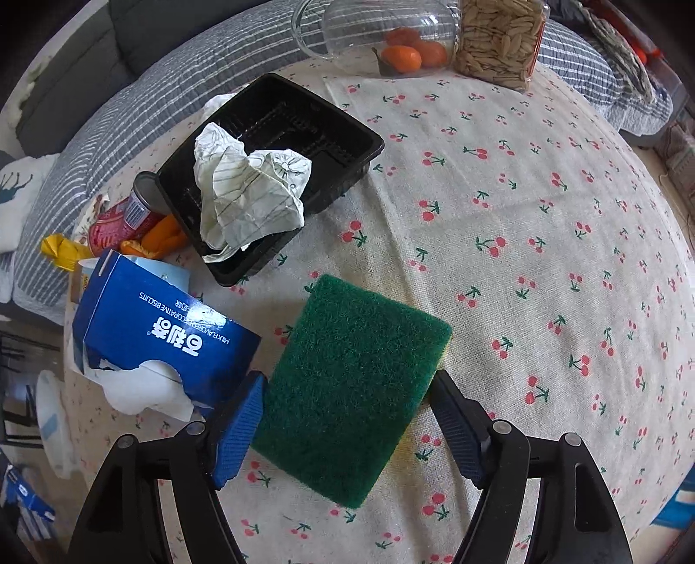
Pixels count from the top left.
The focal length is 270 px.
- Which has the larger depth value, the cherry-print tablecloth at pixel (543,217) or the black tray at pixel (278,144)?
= black tray
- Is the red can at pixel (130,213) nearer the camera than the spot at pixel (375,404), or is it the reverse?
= spot at pixel (375,404)
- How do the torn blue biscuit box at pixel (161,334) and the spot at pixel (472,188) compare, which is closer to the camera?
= torn blue biscuit box at pixel (161,334)
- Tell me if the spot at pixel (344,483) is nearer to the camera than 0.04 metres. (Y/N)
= N
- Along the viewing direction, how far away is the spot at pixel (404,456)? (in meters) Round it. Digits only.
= 0.11
